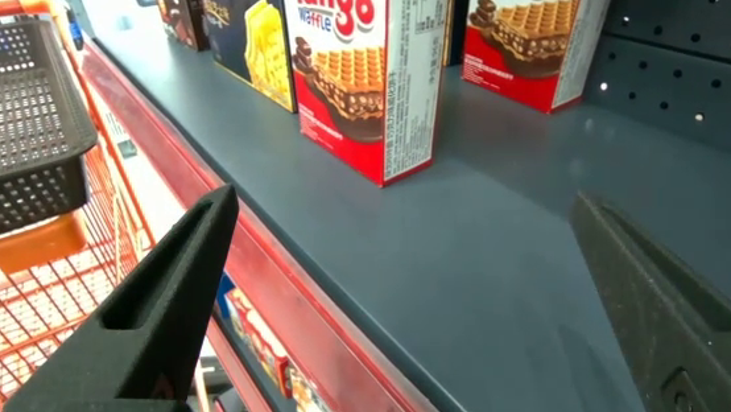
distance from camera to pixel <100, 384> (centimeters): 6.5
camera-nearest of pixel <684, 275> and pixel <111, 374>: pixel <111, 374>
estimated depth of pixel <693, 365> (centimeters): 7.5
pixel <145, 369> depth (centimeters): 7.2
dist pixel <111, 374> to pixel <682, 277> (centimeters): 10.8
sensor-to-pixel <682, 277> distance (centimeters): 8.8
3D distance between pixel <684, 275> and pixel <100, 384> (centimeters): 10.9
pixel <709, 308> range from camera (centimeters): 8.2
